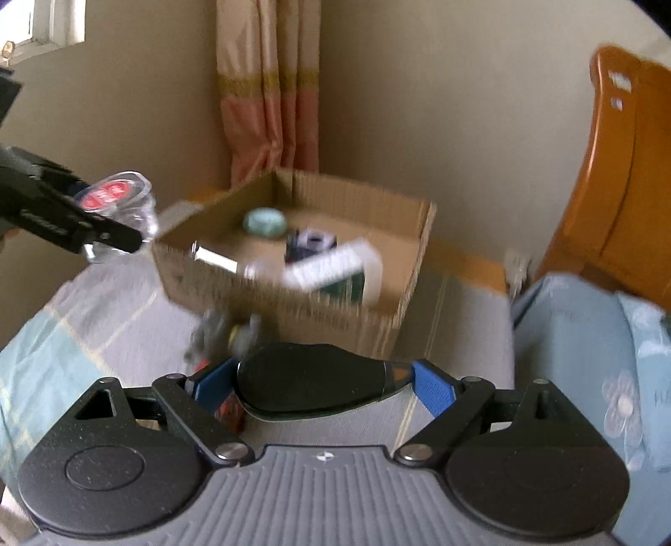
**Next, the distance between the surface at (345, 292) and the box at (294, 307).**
4.6 cm

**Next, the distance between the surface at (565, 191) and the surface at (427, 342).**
72.0 cm

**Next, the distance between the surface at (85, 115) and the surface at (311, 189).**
47.7 cm

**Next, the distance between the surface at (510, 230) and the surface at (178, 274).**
87.1 cm

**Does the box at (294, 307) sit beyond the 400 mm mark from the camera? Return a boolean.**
false

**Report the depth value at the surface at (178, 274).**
28.0 cm

